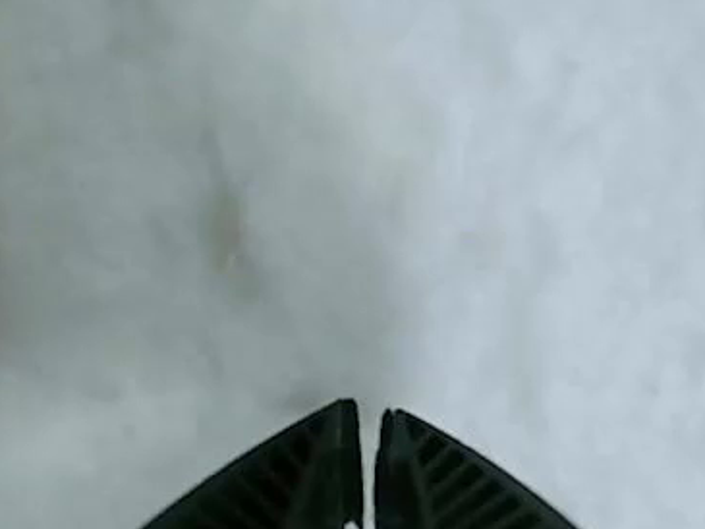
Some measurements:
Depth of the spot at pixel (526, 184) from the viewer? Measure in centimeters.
roughly 11.5 cm
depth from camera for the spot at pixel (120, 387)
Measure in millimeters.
roughly 128 mm
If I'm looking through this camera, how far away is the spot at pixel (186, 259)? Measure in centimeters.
roughly 12.1 cm
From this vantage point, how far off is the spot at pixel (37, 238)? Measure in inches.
roughly 4.8 in
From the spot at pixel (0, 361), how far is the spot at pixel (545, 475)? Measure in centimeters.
roughly 8.2 cm
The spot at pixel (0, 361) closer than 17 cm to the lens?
yes
